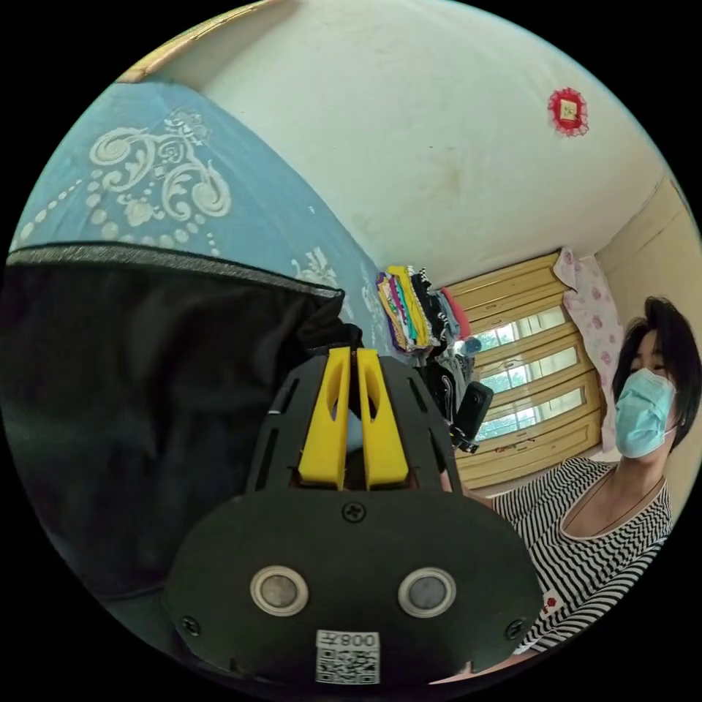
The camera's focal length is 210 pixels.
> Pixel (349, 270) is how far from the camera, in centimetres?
About 67.1 cm.
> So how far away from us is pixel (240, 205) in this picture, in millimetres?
About 253 mm.
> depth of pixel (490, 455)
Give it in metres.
About 1.434 m.
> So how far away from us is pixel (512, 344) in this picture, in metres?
About 1.414 m.
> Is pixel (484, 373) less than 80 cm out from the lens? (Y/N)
N.
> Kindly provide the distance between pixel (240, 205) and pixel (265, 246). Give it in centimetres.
About 8.7 cm.
